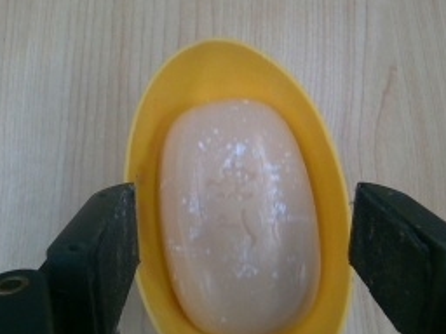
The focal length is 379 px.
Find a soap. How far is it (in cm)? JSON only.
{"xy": [241, 218], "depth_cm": 12.9}
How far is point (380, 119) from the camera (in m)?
0.194
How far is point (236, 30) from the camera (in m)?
0.203
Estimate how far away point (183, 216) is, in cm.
12.8
